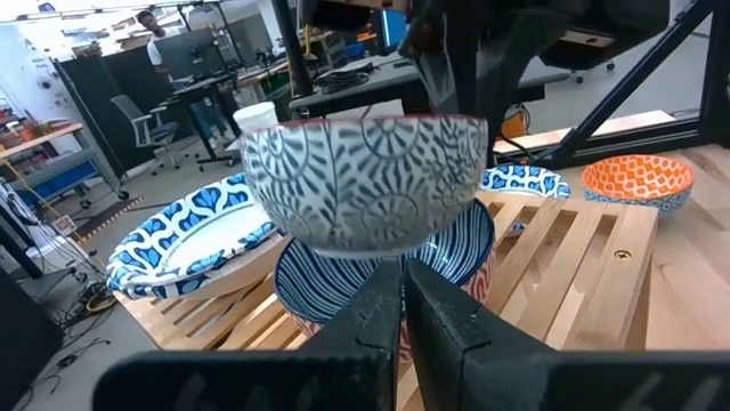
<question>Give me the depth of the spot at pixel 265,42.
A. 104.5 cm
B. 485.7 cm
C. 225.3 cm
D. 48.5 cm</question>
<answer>B</answer>
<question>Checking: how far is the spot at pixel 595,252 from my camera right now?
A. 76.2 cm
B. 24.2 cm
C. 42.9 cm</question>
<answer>B</answer>
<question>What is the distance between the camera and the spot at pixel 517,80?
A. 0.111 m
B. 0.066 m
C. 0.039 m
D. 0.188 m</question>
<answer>D</answer>
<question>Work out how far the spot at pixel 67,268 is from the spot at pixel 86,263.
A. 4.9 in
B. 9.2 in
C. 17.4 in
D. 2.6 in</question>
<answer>A</answer>
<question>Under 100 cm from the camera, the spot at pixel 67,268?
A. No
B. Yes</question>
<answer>A</answer>
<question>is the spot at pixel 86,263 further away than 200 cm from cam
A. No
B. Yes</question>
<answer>B</answer>
